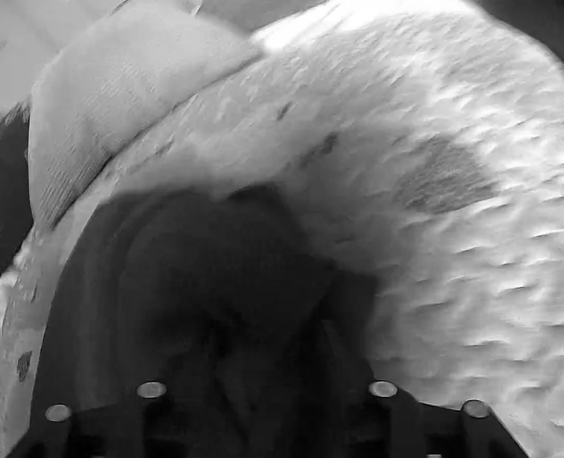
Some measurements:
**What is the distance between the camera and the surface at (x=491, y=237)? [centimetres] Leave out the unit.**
14.0

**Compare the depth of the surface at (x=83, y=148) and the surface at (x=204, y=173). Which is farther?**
surface at (x=83, y=148)

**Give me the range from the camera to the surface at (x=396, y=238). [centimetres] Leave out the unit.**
16.7

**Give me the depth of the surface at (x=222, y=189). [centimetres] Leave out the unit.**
25.1

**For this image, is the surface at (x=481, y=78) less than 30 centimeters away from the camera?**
Yep

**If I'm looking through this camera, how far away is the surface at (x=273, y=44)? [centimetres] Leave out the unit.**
37.3

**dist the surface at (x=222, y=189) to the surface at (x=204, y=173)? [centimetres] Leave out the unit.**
3.3

